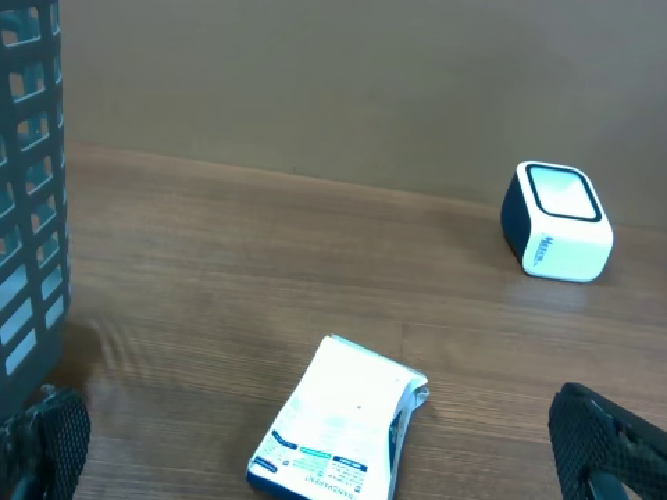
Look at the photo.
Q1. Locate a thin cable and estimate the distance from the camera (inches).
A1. I can't find the thin cable in this picture.

Q2. Looking at this photo, is the spot at pixel (609, 481) or the spot at pixel (327, 407) farther from where the picture was taken?
A2. The spot at pixel (327, 407).

Q3. Give a pixel on a white packet, and its distance along the optical axis in inches.
A3. (342, 425), 10.4 in

